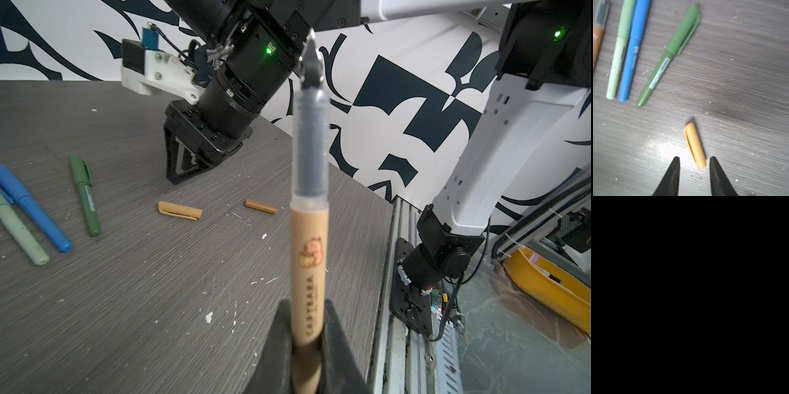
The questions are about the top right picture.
The Euclidean distance from the gripper fingertips to the dark green pen @ (667, 56) is eleven centimetres.
The forward distance from the fingertips along the gripper's pointing direction to the tan cap @ (694, 144) is four centimetres.
Along the tool axis, the pale green pen @ (620, 50) sits beyond the tool tip by ten centimetres.
To center on the blue pen @ (634, 50), the arm must translate left.
The blue pen @ (634, 50) is at a depth of fourteen centimetres.
To bring the tool in line with the pale green pen @ (620, 50), nudge it left.
